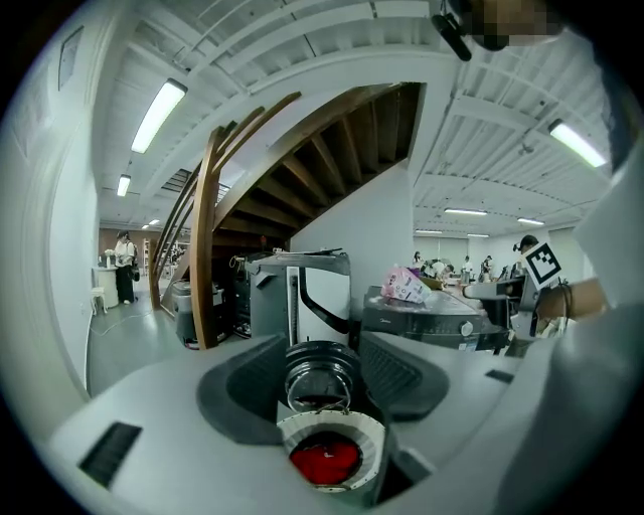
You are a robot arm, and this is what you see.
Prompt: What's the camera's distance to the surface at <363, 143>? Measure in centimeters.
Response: ~127.1cm.

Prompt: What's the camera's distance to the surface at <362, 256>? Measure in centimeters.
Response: ~201.0cm.

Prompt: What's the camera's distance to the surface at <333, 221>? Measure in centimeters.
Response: ~209.9cm.

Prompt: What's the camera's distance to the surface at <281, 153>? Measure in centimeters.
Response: ~93.7cm.

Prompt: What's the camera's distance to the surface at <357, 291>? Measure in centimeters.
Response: ~206.3cm.

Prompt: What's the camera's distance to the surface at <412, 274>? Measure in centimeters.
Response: ~79.2cm.

